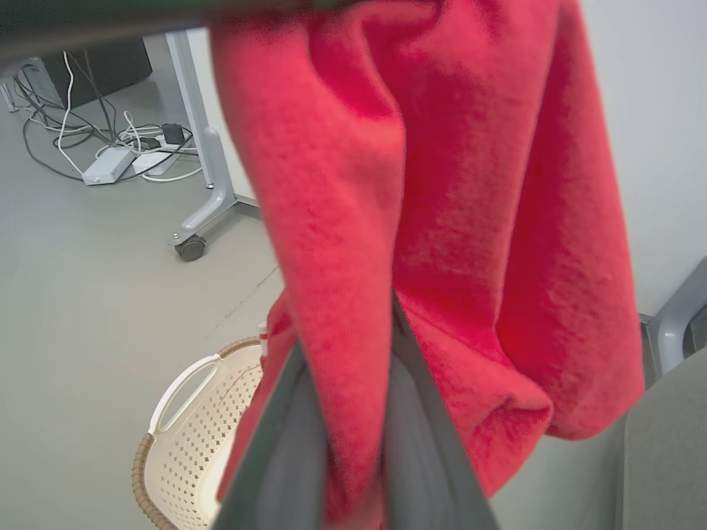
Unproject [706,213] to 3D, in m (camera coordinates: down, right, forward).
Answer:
(-0.073, 0.500, 0.479)

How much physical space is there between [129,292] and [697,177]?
99.5 centimetres

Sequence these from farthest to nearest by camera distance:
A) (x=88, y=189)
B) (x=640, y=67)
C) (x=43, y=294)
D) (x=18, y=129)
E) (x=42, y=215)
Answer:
(x=18, y=129) > (x=88, y=189) > (x=42, y=215) > (x=43, y=294) > (x=640, y=67)

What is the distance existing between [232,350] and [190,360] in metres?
0.212

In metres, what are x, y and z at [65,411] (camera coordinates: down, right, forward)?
(0.236, -0.464, 0.569)

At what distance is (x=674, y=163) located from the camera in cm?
46.0

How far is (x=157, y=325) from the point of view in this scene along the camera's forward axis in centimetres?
69.2

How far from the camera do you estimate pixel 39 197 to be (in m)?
1.008

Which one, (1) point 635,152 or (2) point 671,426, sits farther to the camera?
(1) point 635,152

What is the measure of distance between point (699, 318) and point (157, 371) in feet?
3.059

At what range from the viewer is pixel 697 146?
0.437 m

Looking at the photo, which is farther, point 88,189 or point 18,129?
point 18,129

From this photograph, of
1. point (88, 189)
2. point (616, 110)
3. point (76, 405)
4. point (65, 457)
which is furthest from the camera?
point (88, 189)

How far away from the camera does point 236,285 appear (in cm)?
77.0

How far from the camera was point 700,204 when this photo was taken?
47.5 centimetres

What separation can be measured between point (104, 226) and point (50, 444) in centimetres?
56.2

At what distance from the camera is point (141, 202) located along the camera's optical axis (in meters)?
0.996

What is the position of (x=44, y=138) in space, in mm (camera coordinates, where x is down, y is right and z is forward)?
(-467, -1136, 1286)

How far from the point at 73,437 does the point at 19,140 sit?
1312 mm

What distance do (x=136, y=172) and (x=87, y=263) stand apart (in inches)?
15.87

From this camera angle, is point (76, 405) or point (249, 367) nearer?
point (249, 367)

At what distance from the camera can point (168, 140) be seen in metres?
1.216

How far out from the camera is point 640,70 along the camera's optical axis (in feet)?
1.364
